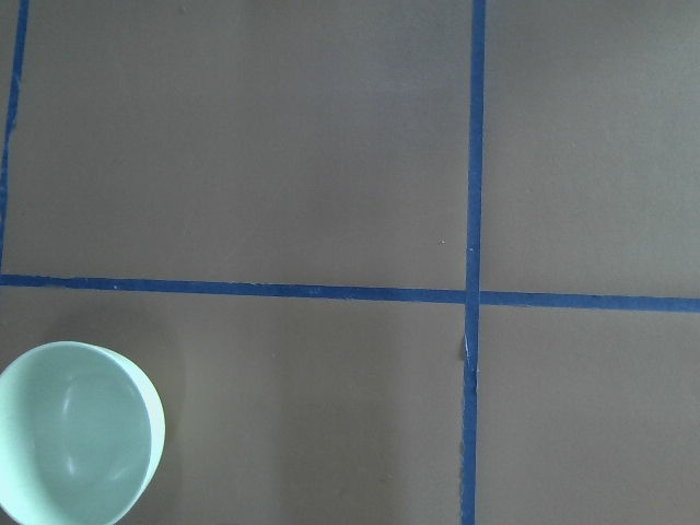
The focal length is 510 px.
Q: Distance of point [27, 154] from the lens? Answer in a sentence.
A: It's 44.0 centimeters away.
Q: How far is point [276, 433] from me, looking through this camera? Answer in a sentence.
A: The camera is 39.2 centimeters from point [276, 433].
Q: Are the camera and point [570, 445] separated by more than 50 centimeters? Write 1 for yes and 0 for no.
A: 0
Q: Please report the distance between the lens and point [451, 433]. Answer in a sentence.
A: It's roughly 37.5 centimeters from the lens.
